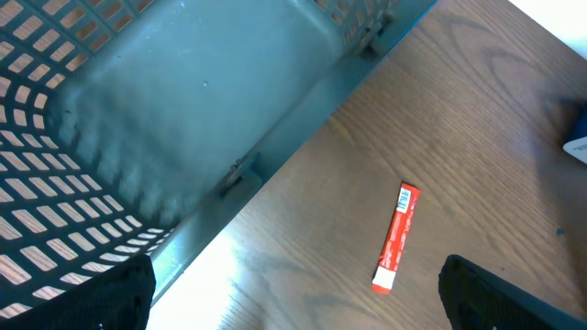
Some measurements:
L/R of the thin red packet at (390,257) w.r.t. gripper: right
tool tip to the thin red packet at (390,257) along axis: 25 cm
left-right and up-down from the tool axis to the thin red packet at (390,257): right by 14 cm, down by 23 cm
